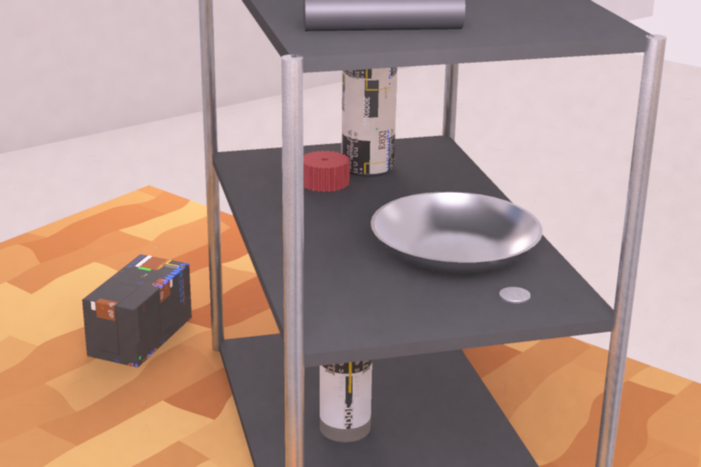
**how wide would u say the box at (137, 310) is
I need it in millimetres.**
Best guess: 93 millimeters.

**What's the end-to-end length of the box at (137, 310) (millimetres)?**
Estimated 147 millimeters.

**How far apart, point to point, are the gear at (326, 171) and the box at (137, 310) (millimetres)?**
Somewhere around 279 millimeters.

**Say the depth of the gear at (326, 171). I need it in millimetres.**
That's 1140 millimeters.

